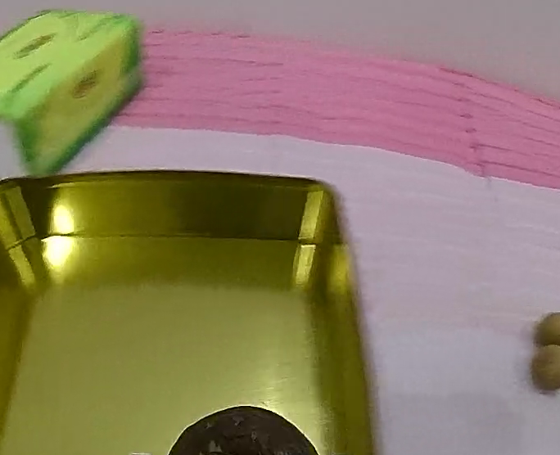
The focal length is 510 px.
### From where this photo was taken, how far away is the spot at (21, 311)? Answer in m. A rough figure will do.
About 0.23 m.

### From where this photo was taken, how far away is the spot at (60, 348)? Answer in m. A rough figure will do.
About 0.22 m.

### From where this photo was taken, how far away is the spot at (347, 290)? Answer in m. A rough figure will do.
About 0.21 m.

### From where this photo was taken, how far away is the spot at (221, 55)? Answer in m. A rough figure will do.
About 0.41 m.

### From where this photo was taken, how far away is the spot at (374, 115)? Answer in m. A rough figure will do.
About 0.37 m.

